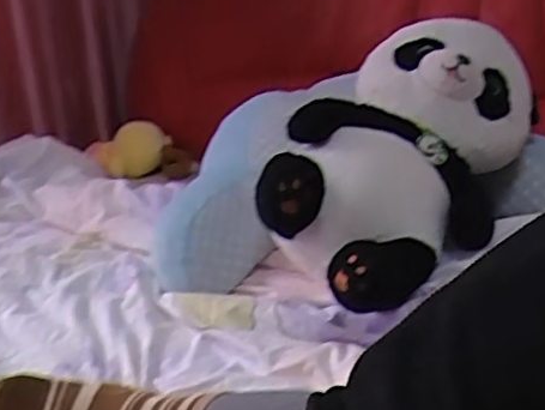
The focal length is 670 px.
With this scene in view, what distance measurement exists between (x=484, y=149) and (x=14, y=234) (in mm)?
776

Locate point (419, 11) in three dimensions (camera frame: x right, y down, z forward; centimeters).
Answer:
(28.8, -37.9, 130.9)

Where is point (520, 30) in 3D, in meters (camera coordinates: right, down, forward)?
(0.420, -0.296, 1.135)

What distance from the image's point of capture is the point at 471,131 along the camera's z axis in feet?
2.832

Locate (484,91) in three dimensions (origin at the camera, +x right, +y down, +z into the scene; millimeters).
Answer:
(275, -147, 870)

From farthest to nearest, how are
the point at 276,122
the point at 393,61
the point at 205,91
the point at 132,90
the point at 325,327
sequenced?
the point at 205,91, the point at 132,90, the point at 276,122, the point at 393,61, the point at 325,327

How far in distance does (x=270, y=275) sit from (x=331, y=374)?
0.734ft

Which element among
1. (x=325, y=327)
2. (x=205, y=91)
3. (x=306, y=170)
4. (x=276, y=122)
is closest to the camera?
(x=306, y=170)

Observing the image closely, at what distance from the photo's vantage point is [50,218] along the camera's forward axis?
1.186m

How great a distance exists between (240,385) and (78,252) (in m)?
0.435

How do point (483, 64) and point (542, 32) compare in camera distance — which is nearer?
point (483, 64)

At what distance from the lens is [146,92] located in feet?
4.730

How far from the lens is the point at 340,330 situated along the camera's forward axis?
0.795 metres

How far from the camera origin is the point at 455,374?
0.681ft

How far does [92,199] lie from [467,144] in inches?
25.18

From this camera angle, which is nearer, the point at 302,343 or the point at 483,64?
the point at 302,343

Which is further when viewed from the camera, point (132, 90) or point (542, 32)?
point (132, 90)

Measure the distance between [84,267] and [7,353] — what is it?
0.225 m

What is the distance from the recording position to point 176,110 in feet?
5.114

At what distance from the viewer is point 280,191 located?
72.7 centimetres

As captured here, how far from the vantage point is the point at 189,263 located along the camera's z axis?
0.896 meters

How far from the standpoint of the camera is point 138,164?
1633 millimetres

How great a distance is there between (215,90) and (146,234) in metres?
0.600
